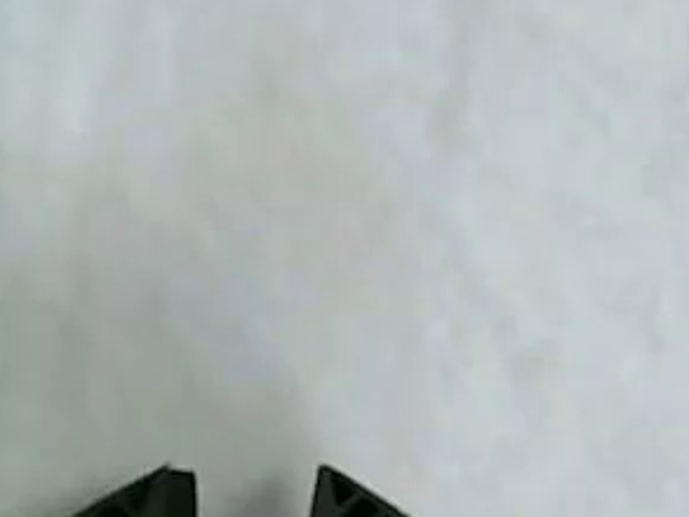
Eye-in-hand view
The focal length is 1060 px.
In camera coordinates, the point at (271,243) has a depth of 13 cm.
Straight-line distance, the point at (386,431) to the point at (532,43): 5 cm.
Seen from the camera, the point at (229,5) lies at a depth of 13 cm.
